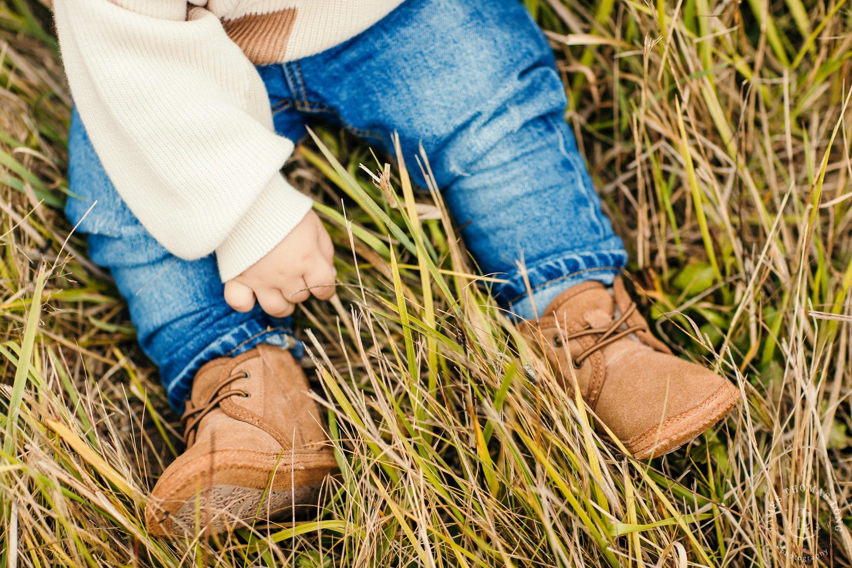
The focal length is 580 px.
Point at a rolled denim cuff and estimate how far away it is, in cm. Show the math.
Location: (228, 350)
Endpoints: (163, 384), (288, 326)
Size in pixels = √((288 − 163)² + (384 − 326)²) = 138 px
Actual size ≈ 7.9 cm
Depth = focal length × actual size ÷ size in pixels = 580 × 7.9 ÷ 138 = 33.2 cm
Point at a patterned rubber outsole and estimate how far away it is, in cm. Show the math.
Location: (237, 506)
Endpoints: (171, 518), (318, 493)
Size in pixels = √((318 − 171)² + (518 − 493)²) = 149 px
Actual size ≈ 7.1 cm
Depth = focal length × actual size ÷ size in pixels = 580 × 7.1 ÷ 149 = 27.6 cm
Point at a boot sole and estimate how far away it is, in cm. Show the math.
Location: (235, 493)
Endpoints: (145, 511), (335, 469)
Size in pixels = √((335 − 145)² + (511 − 469)²) = 195 px
Actual size ≈ 9.2 cm
Depth = focal length × actual size ÷ size in pixels = 580 × 9.2 ÷ 195 = 27.4 cm
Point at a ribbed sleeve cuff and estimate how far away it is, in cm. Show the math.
Location: (261, 227)
Endpoints: (219, 275), (296, 189)
Size in pixels = √((296 − 219)² + (275 − 189)²) = 115 px
Actual size ≈ 5.9 cm
Depth = focal length × actual size ÷ size in pixels = 580 × 5.9 ÷ 115 = 29.8 cm
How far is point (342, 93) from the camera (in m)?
0.336
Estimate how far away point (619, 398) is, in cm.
29.5
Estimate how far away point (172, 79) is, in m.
0.277
